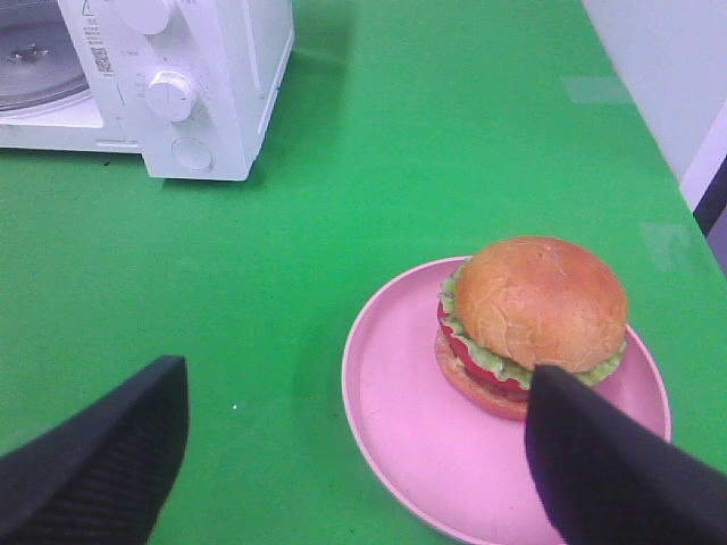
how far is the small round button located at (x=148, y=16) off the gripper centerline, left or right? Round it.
Left 0.14 m.
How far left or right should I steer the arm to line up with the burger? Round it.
Right 0.11 m.
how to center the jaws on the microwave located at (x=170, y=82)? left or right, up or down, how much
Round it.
Left 0.14 m; up 0.04 m.
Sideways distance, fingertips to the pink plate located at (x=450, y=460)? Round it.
Right 0.06 m.
